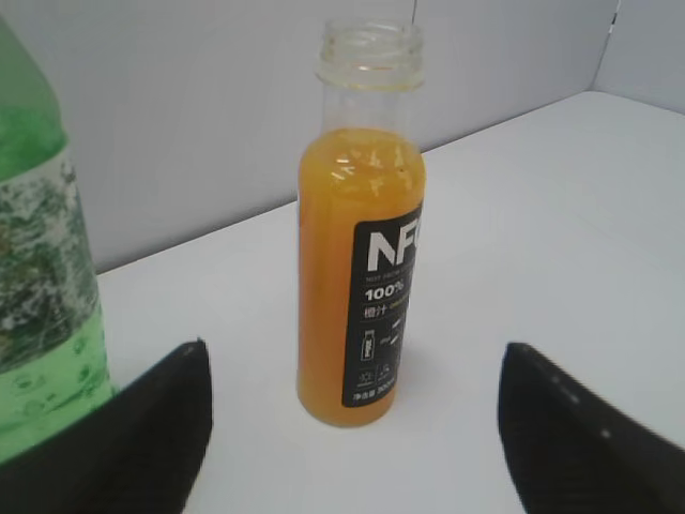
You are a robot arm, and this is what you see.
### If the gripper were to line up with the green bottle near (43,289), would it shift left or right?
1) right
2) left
2) left

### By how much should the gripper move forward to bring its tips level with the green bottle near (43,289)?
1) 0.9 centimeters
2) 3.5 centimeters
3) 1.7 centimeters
2) 3.5 centimeters

